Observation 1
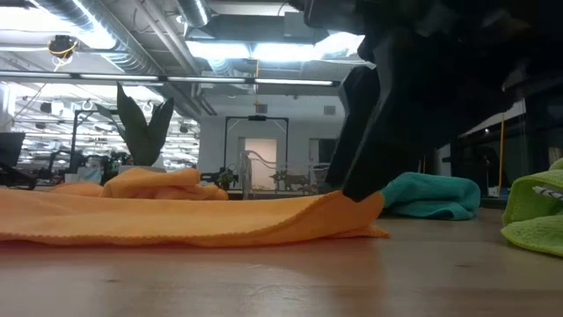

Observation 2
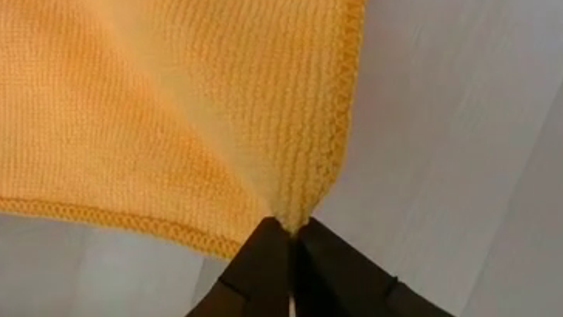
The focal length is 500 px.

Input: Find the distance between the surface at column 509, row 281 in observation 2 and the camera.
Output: About 17.5 centimeters from the camera.
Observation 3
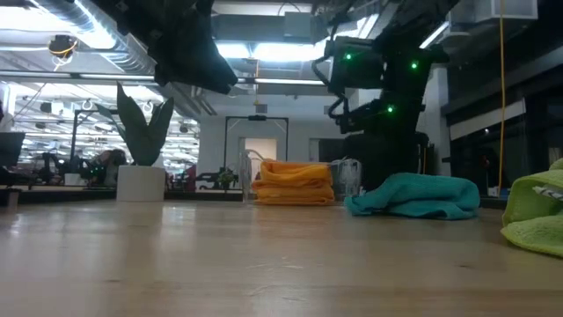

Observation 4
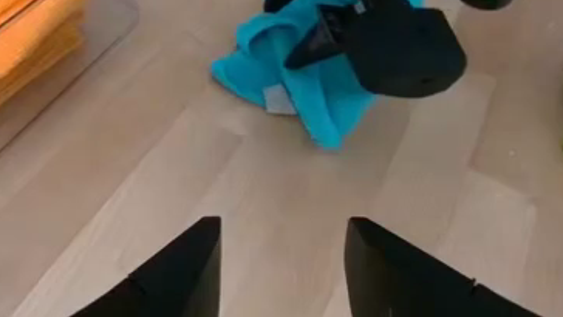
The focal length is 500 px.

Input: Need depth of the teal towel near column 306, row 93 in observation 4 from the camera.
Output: About 33.5 centimeters from the camera.
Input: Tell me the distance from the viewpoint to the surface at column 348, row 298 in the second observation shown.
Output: It's roughly 7.0 centimeters from the lens.
